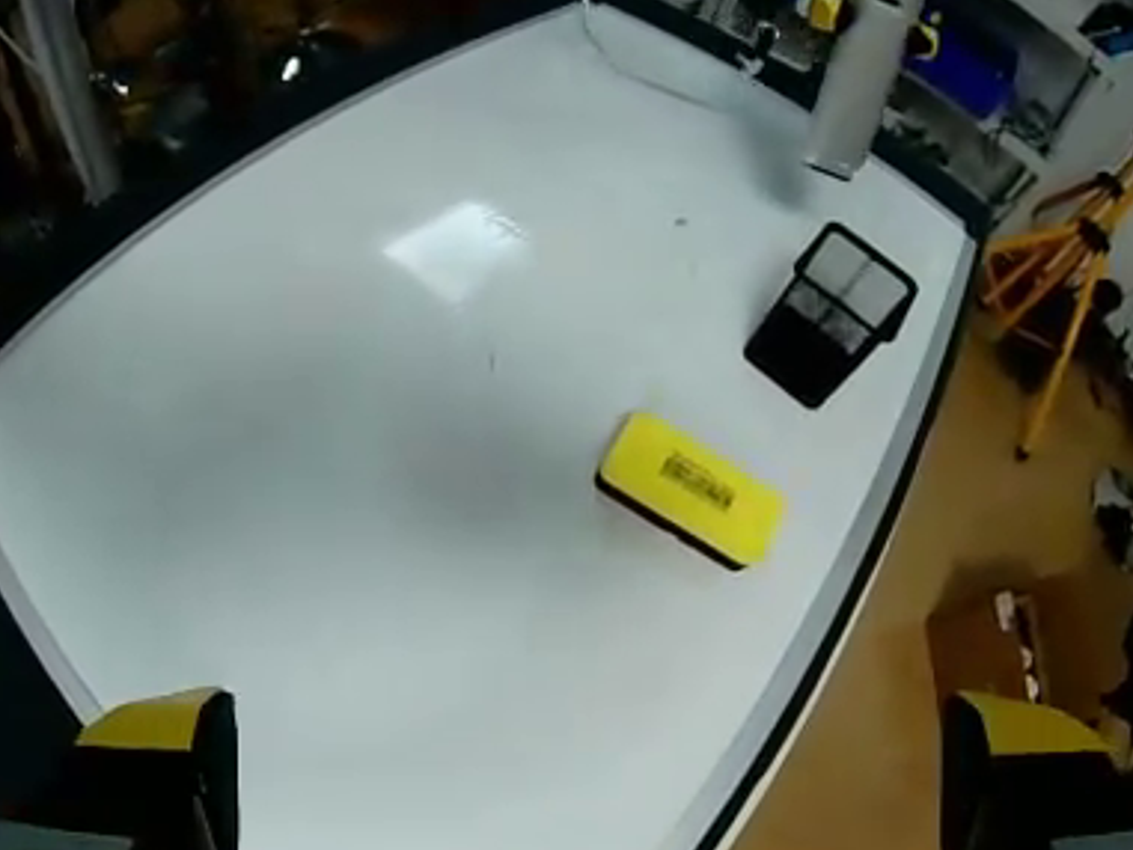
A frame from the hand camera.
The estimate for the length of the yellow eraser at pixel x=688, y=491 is 10.6cm.
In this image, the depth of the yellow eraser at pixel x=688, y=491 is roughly 36.1cm.
